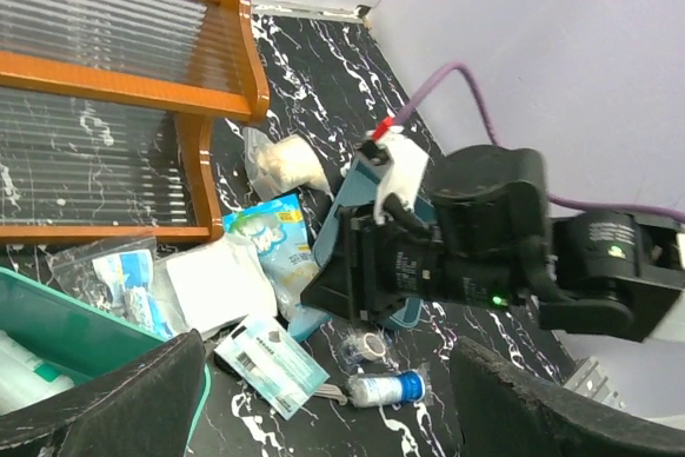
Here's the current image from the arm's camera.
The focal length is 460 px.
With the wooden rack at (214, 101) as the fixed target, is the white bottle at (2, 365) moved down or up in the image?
up
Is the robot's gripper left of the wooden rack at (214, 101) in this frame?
no
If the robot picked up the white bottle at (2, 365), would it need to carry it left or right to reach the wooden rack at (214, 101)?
right
